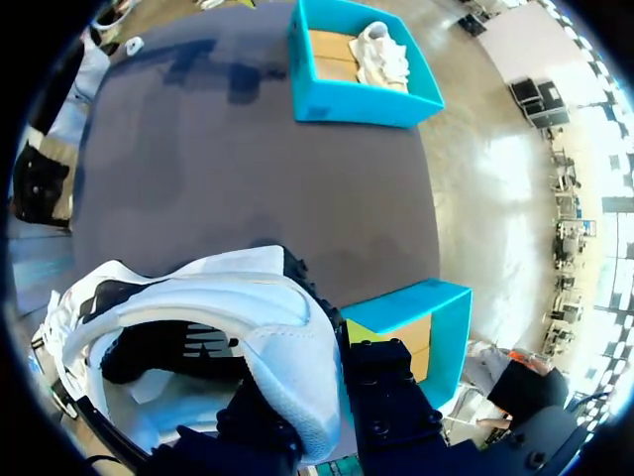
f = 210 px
Distance from the surface at <198, 101> to the surface at <157, 198>? In inches, please. 9.0 inches
Tell me which of the surface at <469, 285> and the surface at <217, 209> is more distant from the lens. the surface at <469, 285>
For this image, determine the depth of the surface at <157, 198>. In inches, please. 11.8 inches
Along the viewing direction, how far away is the surface at <351, 218>? In inches, please. 16.9 inches
